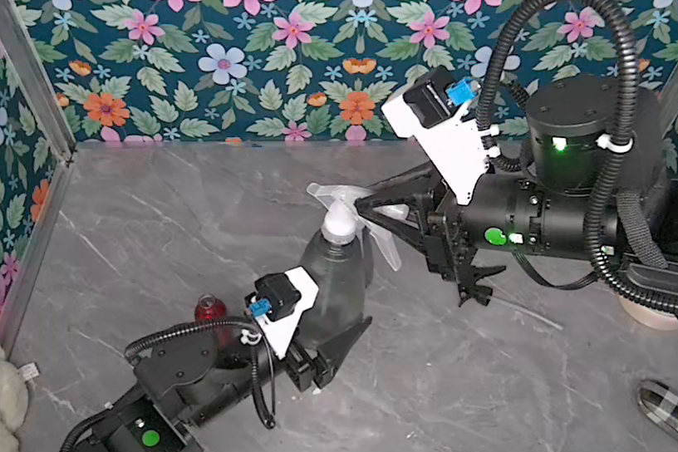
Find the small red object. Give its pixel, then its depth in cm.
(208, 310), 87.1 cm
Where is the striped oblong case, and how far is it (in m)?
(675, 415), 0.850 m
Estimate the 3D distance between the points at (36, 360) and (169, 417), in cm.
50.3
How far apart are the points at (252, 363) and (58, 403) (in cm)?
47.1
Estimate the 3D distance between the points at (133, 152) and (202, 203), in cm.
20.6
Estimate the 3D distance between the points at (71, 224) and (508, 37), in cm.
94.6
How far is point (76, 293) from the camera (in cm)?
102.3
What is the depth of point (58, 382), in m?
0.92
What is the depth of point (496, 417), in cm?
88.7
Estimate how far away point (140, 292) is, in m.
1.02
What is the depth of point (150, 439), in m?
0.56
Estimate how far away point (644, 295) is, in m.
0.37
